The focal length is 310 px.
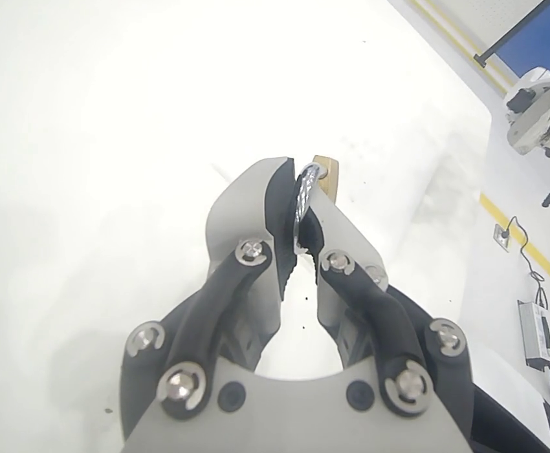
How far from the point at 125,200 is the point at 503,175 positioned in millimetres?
2355

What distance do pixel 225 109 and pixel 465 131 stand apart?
47.4cm

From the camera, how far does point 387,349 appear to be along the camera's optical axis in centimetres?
7.1

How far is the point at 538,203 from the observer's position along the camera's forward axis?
1.94 meters

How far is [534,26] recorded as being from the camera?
2118mm

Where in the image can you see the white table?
(98, 70)

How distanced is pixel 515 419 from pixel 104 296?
35.23 inches

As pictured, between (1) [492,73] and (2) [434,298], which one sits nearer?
(2) [434,298]

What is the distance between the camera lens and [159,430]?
0.06 metres

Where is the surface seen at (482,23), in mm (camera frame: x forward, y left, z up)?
(2361, -1870, 1820)

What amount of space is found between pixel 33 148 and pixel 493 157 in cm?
243.7

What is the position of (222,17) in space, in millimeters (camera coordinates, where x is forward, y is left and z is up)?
(360, 68, 261)

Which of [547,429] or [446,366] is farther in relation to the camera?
[547,429]

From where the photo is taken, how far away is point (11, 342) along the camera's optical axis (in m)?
0.19

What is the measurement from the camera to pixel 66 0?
0.28 meters

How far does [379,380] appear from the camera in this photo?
6.6cm

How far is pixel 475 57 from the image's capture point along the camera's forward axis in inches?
100.58

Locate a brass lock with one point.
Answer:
(328, 175)

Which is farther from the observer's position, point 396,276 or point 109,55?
point 396,276
